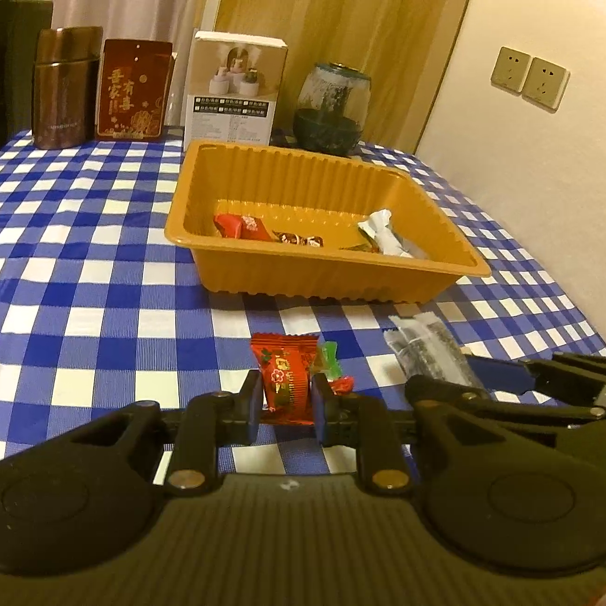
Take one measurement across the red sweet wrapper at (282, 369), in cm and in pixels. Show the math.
True size: about 4.1 cm
Edges: (281, 423), (284, 335)
Size in the image = sqrt((284 - 281)^2 + (423 - 335)^2) = 88 px
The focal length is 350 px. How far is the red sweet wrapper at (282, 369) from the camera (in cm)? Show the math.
Depth = focal length * true size / size in the image = 350 * 4.1 / 88 = 16.3 cm
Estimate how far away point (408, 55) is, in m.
0.569
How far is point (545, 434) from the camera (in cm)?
9.1
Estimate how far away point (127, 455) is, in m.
0.063
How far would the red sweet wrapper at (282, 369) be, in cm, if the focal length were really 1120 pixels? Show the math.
Depth = focal length * true size / size in the image = 1120 * 4.1 / 88 = 52.2 cm
